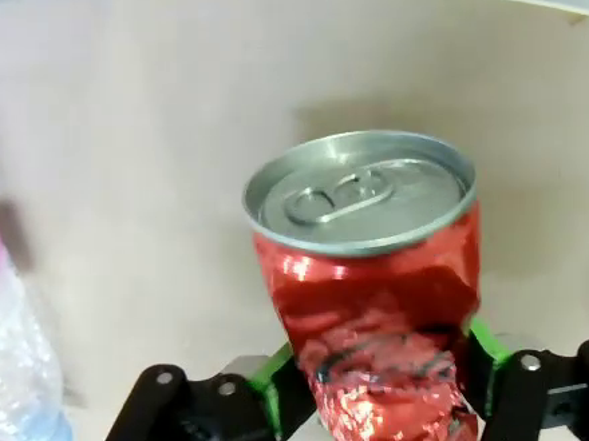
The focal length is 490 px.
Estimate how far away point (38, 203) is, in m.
0.15
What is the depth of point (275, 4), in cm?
11.9
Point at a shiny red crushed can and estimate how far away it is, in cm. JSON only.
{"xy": [364, 217], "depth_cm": 10.3}
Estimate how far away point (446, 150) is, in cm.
11.2
